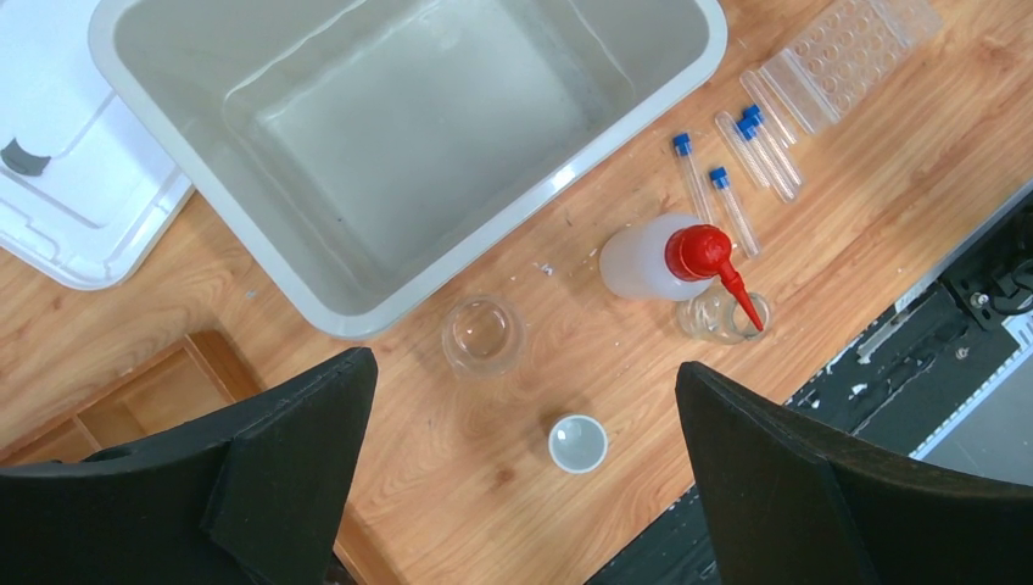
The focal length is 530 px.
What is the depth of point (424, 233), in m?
0.42
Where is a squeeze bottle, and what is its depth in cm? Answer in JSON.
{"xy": [665, 256], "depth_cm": 32.9}
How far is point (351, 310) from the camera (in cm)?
29.2
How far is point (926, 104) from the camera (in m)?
0.48
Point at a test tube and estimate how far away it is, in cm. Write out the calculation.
Pixel: (719, 176)
Opposite edges: (715, 168), (755, 256)
Size in the image = sqrt((755 - 715)^2 + (256 - 168)^2) = 97 px
Physical size ≈ 8.4 cm
Depth = focal length * physical size / size in the image = 530 * 8.4 / 97 = 45.9 cm
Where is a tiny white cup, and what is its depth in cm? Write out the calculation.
Pixel: (579, 444)
Opposite edges: (548, 444), (607, 444)
Size in the image = 607 - 548 = 59 px
Physical size ≈ 4.5 cm
Depth = focal length * physical size / size in the image = 530 * 4.5 / 59 = 40.4 cm
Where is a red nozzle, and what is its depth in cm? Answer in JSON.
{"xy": [697, 252], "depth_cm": 30.1}
